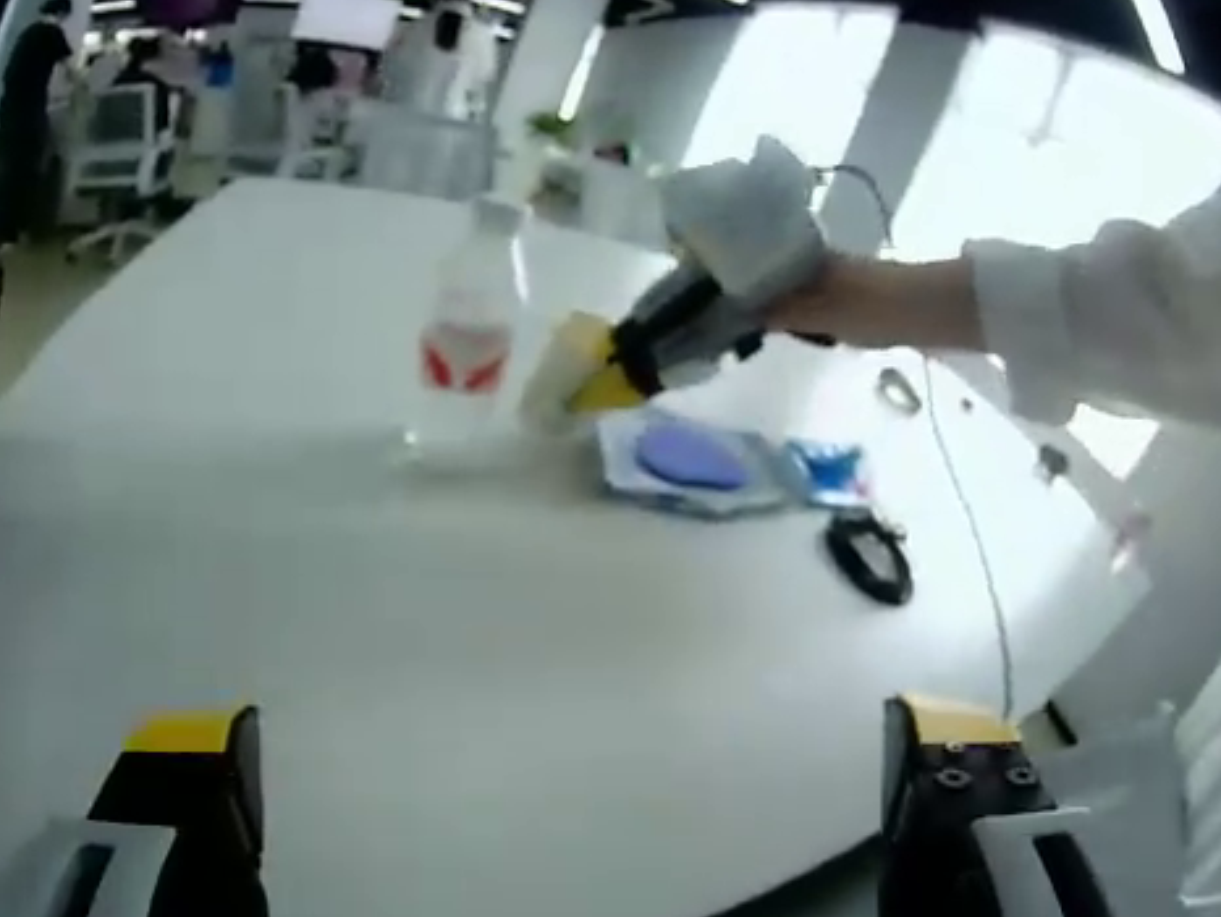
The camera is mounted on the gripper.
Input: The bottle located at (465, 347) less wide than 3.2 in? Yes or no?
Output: yes
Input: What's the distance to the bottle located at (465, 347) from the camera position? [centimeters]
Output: 30.7
